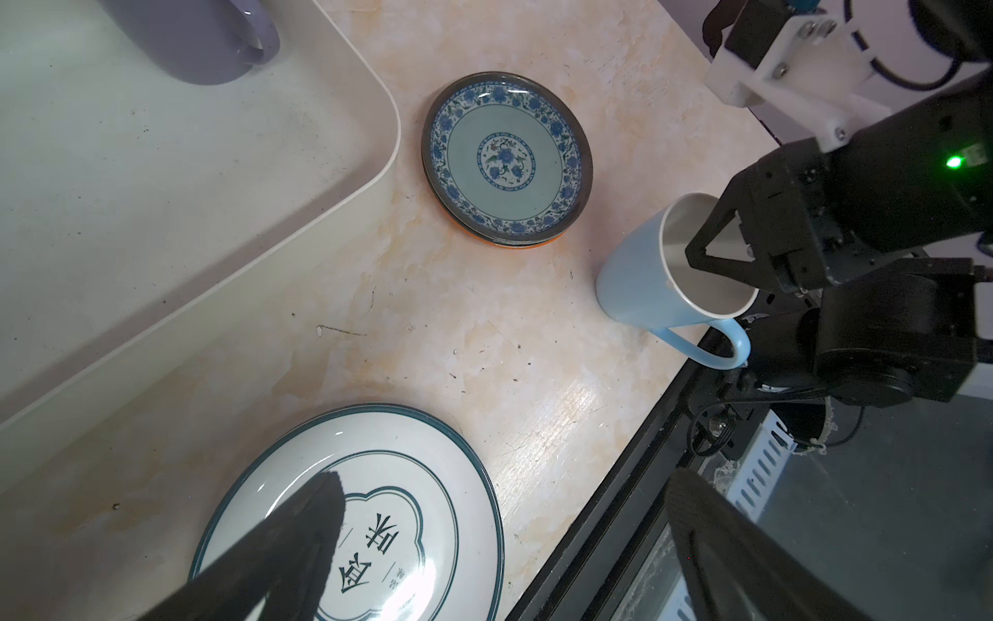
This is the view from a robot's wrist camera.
Taking rightward in the camera view as positive, is the sideways position of the light-blue mug minus that of the gripper positive or negative?
1: positive
2: negative
Answer: 1: positive
Suppose the right side of the image were blacked out. Would the light-blue mug be hidden?
1: yes
2: no
Answer: 1: yes
